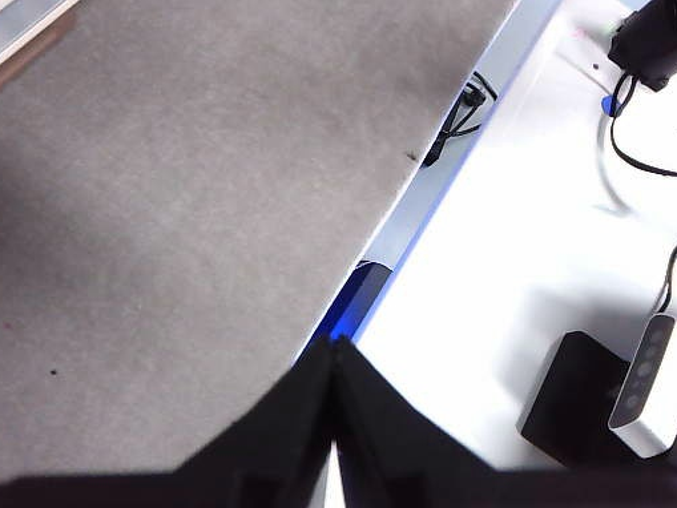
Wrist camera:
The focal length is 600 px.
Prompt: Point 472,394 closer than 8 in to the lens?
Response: No.

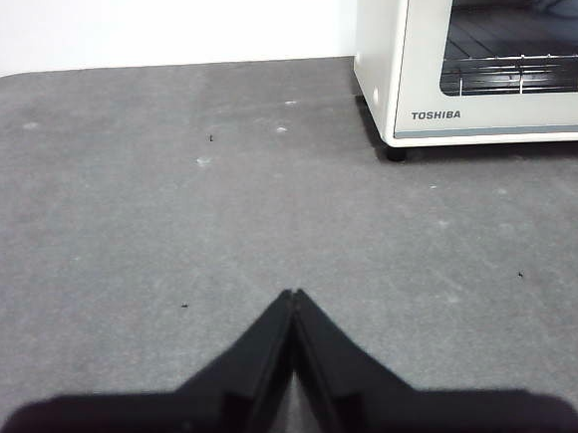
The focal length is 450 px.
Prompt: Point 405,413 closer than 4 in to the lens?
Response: Yes.

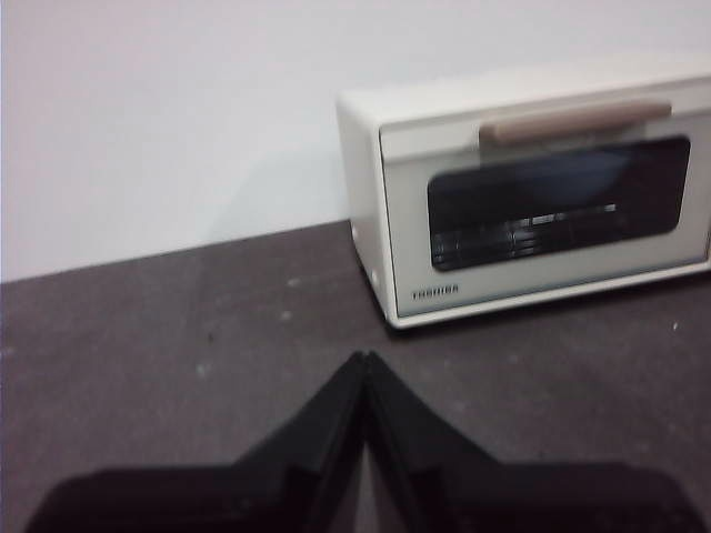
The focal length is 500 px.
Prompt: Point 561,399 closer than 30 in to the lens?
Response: Yes.

